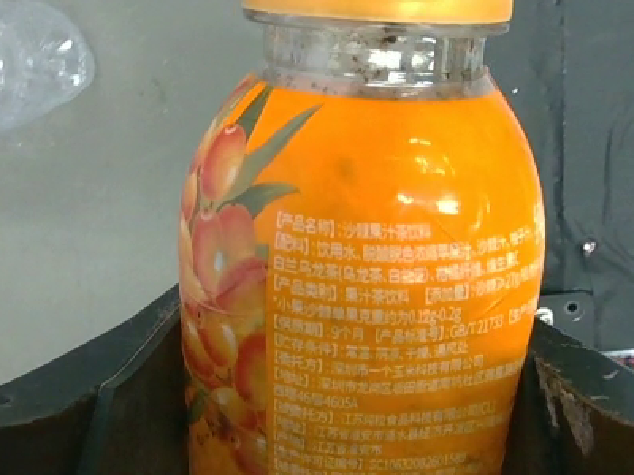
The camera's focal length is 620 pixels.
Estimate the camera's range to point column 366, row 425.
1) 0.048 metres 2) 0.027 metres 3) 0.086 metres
3)

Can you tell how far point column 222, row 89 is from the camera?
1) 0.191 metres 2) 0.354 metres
2)

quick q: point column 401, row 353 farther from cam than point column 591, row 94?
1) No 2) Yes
1)

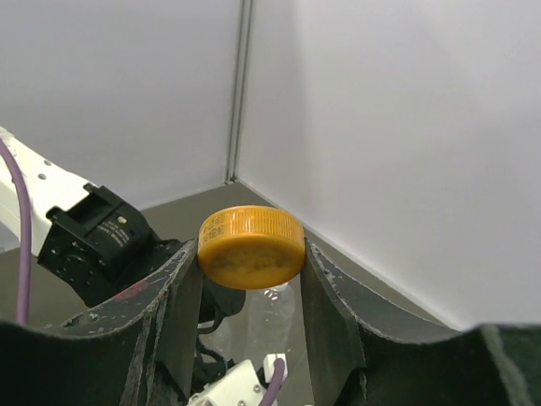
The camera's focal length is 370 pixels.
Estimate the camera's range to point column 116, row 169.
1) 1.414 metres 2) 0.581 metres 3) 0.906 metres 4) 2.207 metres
3)

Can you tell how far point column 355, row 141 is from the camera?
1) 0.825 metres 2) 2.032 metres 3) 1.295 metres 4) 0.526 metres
1)

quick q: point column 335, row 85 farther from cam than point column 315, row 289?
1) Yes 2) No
1)

